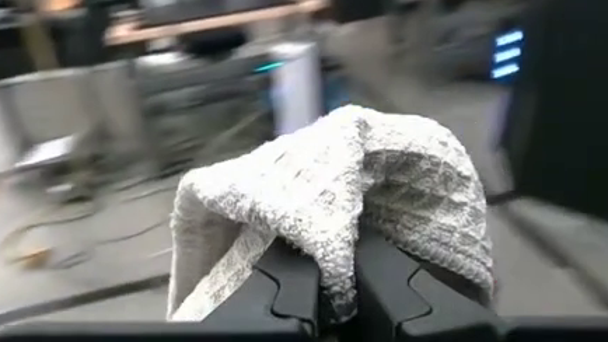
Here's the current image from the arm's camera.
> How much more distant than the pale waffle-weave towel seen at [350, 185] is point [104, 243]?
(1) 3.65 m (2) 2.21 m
2
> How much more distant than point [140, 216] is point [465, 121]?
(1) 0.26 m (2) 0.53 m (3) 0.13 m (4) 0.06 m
2
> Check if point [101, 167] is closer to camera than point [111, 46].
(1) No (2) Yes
1
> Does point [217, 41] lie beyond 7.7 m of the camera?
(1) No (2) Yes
1
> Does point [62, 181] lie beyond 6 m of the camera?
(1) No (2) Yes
1
